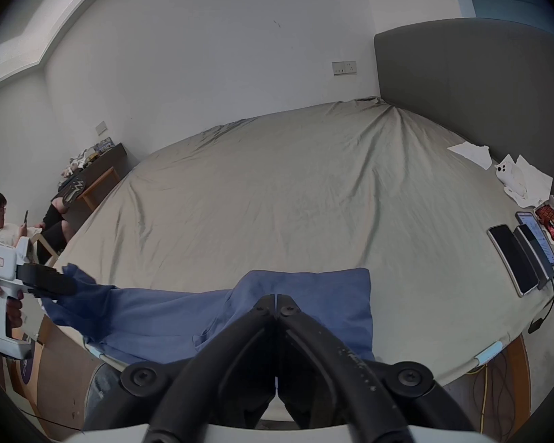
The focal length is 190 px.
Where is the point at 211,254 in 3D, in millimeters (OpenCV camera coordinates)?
(-131, 68, 369)

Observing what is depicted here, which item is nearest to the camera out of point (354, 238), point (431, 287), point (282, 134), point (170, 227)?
point (431, 287)

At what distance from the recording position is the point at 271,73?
1.065 meters

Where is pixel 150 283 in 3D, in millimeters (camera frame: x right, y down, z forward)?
(-268, 136, 341)

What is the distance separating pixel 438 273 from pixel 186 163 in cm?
101.3

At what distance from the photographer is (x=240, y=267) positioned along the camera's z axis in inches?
13.04

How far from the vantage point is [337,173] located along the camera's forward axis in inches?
18.72

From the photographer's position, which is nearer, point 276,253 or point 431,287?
point 431,287

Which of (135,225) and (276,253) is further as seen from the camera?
(135,225)

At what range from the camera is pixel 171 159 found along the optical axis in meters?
1.016

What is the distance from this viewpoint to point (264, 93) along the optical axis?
116.7 centimetres

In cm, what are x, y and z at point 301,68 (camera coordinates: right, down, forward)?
(16.4, -104.1, 103.5)

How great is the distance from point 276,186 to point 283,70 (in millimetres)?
1091

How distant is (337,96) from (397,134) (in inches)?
32.17

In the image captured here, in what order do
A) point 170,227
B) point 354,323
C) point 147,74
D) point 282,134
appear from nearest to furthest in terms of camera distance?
point 354,323 < point 170,227 < point 282,134 < point 147,74

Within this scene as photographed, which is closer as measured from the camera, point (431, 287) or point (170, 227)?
point (431, 287)

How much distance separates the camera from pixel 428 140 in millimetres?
512

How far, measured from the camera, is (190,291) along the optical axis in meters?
0.312

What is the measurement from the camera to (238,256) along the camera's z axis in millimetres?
350

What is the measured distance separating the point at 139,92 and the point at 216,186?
1403 mm

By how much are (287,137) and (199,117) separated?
93.6cm

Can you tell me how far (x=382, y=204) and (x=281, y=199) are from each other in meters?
0.227

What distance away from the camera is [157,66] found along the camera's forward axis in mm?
946
